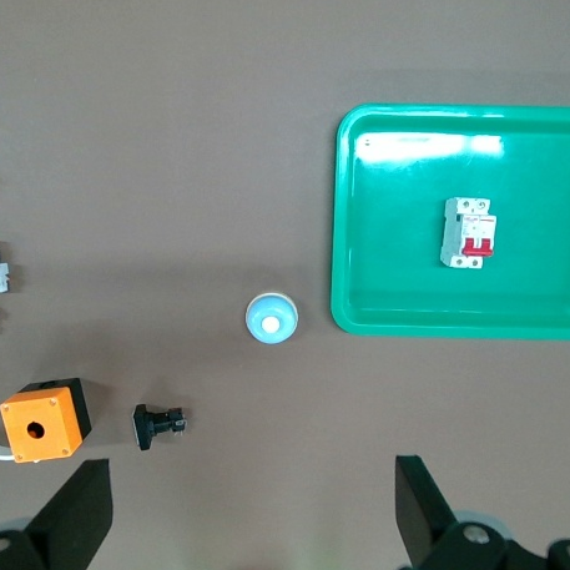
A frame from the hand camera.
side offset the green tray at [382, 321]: right by 13.1cm
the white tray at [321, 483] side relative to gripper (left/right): not in frame
